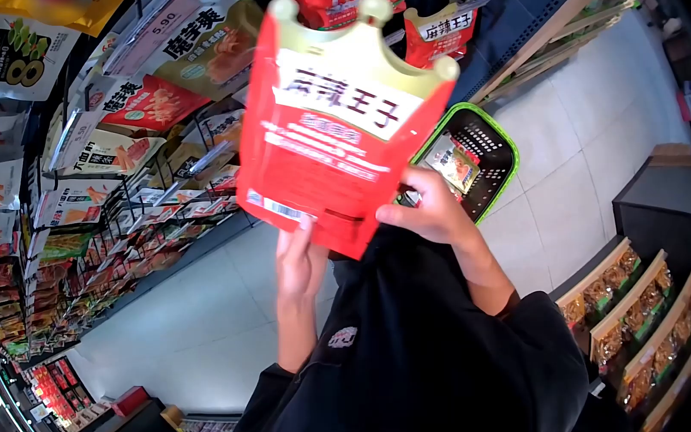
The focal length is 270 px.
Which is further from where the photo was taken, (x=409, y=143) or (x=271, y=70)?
(x=409, y=143)

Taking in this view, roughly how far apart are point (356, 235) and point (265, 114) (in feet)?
0.554

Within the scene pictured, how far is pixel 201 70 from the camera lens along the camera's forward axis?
0.975 feet

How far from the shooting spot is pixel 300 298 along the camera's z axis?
336 mm

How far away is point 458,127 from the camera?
3.683 ft

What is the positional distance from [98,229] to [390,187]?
0.879m

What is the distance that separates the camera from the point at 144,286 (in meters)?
1.387

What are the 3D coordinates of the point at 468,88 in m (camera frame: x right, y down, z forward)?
(0.490, -0.486, 0.866)

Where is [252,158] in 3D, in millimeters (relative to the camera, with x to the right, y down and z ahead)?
(-98, -62, 266)

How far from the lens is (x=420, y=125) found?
0.755ft

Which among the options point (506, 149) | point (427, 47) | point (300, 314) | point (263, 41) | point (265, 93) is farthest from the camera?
point (506, 149)

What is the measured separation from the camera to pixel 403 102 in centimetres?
21.5

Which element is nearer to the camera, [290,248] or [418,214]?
[418,214]

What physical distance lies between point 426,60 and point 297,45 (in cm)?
57.3

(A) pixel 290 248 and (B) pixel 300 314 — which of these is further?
(B) pixel 300 314

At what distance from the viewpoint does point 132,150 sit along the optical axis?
1.267 ft

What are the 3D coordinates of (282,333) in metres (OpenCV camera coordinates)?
(-0.091, 0.178, 0.362)

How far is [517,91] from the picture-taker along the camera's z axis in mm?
1217

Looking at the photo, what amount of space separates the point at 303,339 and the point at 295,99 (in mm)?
330

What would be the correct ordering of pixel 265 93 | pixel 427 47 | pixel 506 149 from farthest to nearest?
1. pixel 506 149
2. pixel 427 47
3. pixel 265 93

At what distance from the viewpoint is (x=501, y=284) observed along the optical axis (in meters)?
0.331

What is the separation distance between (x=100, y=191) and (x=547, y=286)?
83.41 inches

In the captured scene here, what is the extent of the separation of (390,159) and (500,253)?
1.440 m
